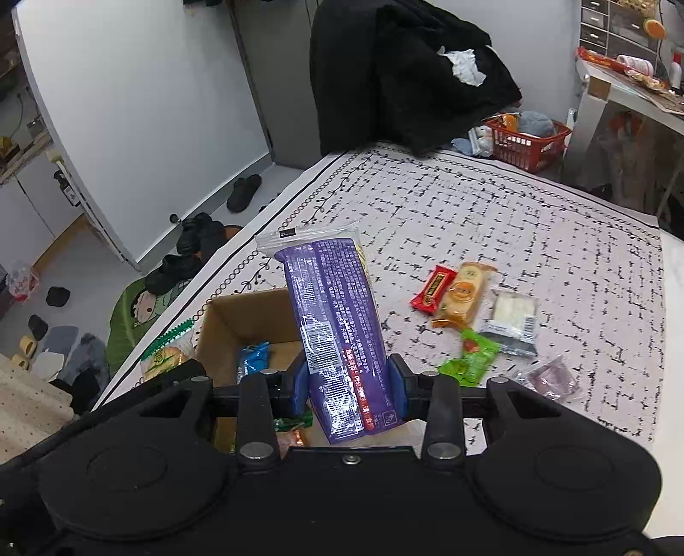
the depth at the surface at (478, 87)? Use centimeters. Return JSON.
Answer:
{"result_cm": 57.9}
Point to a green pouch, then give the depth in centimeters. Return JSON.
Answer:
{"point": [470, 357], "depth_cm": 29.8}
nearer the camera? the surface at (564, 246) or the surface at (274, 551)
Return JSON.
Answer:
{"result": "surface at (274, 551)"}
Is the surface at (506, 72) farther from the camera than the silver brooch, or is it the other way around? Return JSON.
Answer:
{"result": null}
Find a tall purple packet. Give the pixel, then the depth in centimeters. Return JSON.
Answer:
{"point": [334, 324], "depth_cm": 13.0}
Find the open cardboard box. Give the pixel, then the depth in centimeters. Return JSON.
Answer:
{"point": [240, 316], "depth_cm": 34.1}
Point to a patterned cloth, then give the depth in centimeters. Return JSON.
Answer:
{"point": [491, 205], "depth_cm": 47.3}
